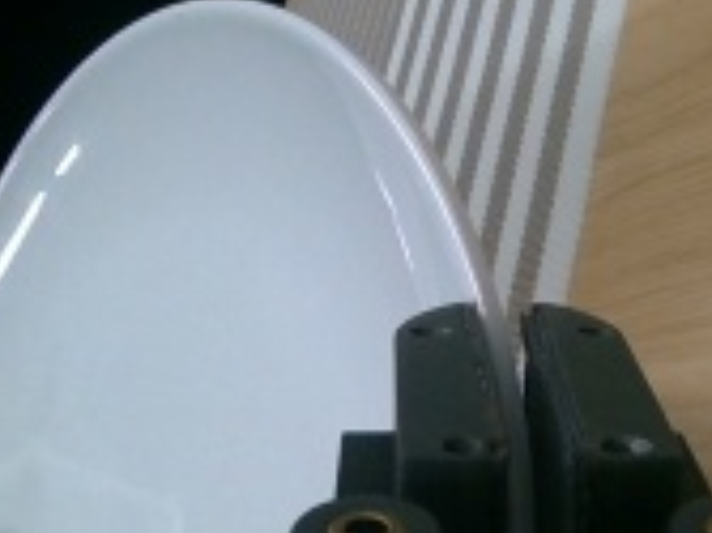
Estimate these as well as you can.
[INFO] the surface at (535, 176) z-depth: 0.288 meters
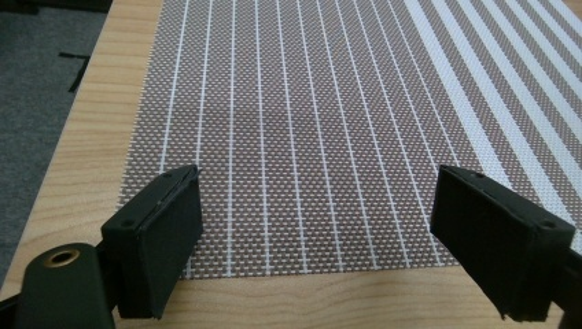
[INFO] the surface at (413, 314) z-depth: 0.102 meters
